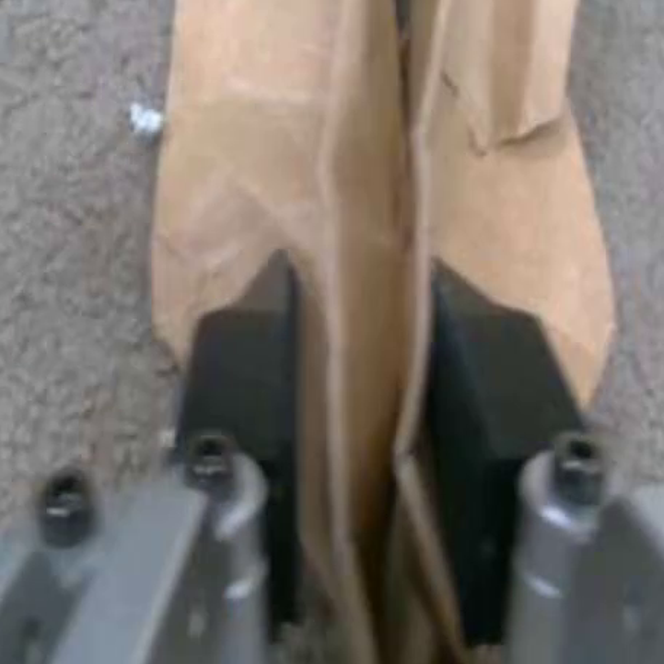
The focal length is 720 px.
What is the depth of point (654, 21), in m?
0.186
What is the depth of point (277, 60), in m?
0.135
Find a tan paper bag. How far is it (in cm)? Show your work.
Location: (293, 152)
Opposite edges: (152, 254), (605, 254)
Apparent size = 605 - 152 = 453 px
True size ≈ 8.6 cm
Distance from the camera = focal length * true size / apparent size = 720 * 8.6 / 453 = 13.7 cm
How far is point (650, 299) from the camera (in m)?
0.160
